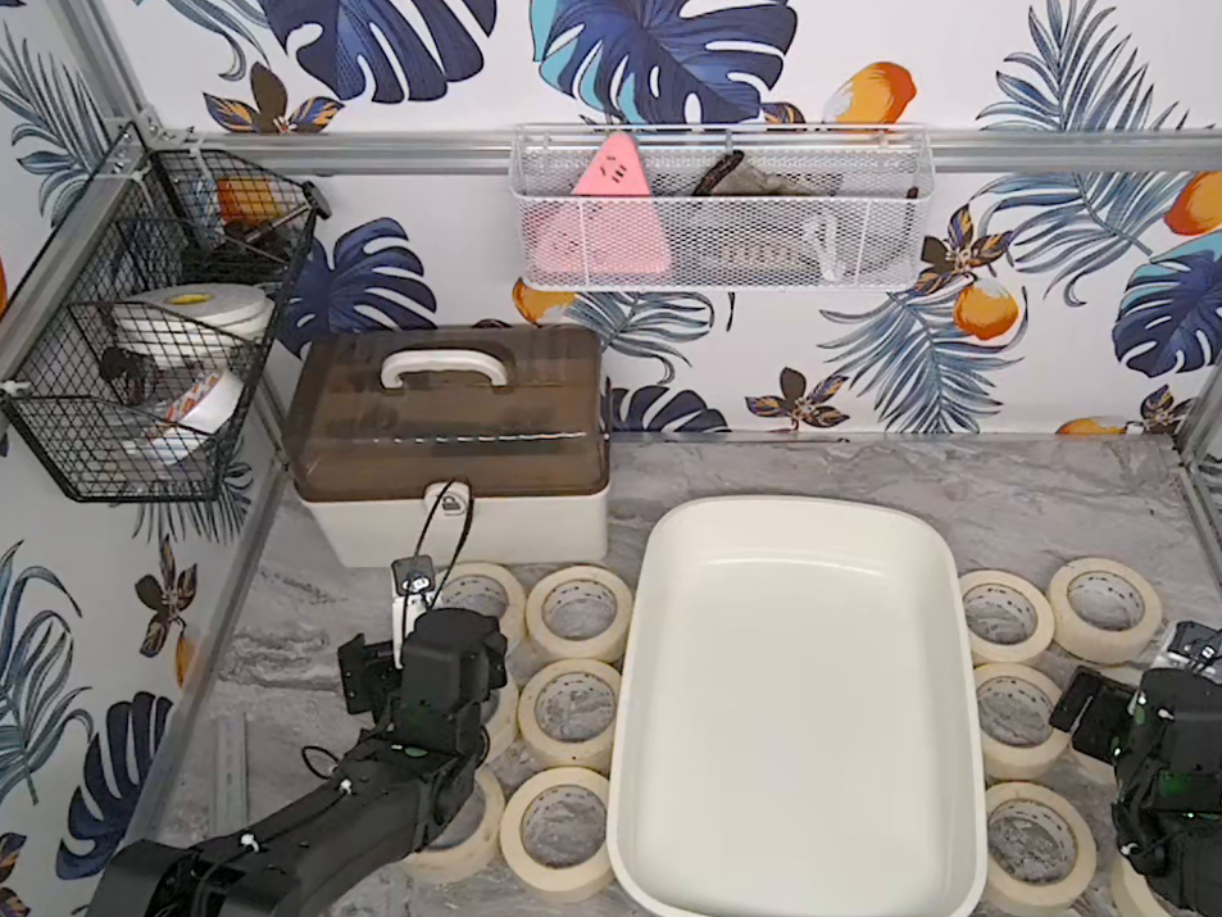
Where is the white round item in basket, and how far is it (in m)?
(184, 325), 0.804 m
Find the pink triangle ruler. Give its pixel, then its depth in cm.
(609, 231), 88.6 cm
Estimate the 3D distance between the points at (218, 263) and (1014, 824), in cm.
95.4
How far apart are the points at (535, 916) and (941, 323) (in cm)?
78.7
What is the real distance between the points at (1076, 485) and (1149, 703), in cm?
52.4
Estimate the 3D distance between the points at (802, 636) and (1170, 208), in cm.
60.1
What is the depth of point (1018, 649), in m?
1.01
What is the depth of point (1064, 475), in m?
1.20
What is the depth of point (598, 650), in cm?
99.6
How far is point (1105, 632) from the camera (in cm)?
101.9
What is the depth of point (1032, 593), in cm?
104.4
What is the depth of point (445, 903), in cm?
86.7
